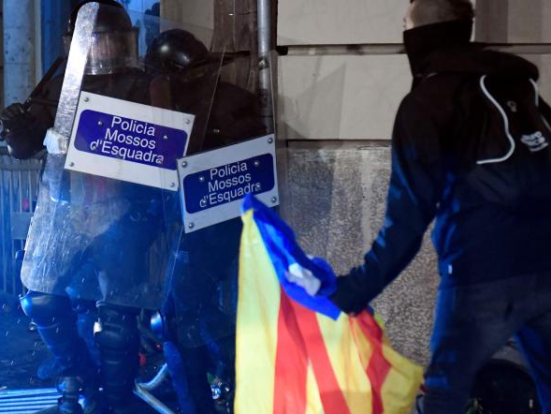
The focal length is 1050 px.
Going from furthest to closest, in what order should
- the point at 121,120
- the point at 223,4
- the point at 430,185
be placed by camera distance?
the point at 223,4 → the point at 121,120 → the point at 430,185

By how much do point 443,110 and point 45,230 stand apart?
7.23 feet

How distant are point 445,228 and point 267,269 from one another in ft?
2.13

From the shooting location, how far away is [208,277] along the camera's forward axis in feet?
16.7

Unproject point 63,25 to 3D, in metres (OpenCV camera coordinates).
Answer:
(-2.28, -1.94, 11.29)

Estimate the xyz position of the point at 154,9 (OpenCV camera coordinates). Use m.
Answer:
(-0.81, -1.32, 7.06)

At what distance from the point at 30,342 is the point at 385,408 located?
176 inches

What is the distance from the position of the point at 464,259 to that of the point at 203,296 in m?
2.04

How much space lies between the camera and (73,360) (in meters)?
5.41

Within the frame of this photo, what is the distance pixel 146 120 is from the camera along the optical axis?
14.9 feet

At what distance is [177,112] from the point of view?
465 centimetres

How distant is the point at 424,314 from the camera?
512 cm

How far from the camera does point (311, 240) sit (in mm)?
5216

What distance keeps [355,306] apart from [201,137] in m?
1.61

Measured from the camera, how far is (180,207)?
471 centimetres

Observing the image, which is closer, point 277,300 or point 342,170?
point 277,300

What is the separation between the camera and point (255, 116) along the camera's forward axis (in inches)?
202

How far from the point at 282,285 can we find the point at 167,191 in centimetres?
124

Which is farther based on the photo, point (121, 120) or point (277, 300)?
point (121, 120)

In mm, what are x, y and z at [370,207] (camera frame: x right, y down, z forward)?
(467, 2, 5143)

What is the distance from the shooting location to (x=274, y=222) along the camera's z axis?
3.70 m

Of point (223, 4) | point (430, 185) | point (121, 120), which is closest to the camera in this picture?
point (430, 185)

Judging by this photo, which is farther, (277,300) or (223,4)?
(223,4)
